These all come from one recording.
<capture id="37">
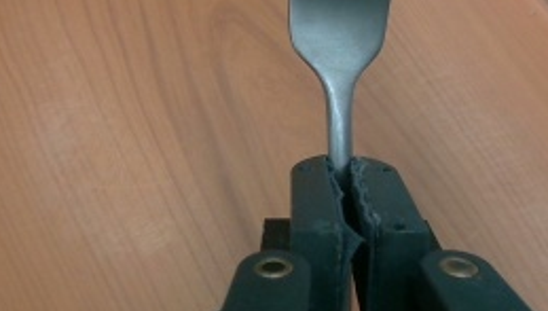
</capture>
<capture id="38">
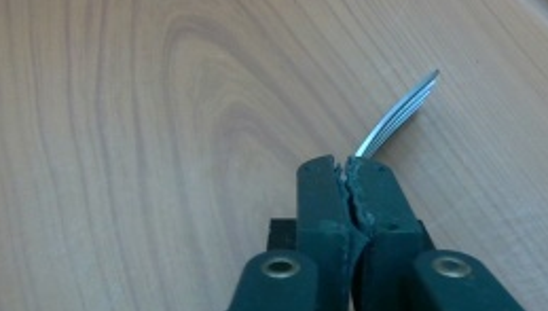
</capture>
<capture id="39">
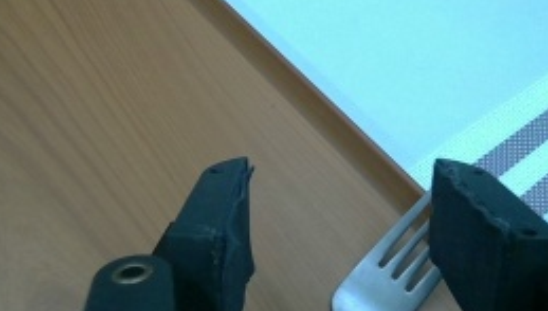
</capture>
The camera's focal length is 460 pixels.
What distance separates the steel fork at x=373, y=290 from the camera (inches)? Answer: approximately 6 inches
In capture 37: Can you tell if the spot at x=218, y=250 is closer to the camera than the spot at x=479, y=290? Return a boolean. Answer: false
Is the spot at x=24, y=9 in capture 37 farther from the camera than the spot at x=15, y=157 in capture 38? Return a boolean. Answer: true
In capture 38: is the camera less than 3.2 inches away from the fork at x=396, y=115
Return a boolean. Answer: false
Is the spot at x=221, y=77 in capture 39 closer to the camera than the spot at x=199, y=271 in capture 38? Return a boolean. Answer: false
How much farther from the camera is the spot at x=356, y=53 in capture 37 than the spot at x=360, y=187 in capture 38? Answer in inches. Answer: 1 inch
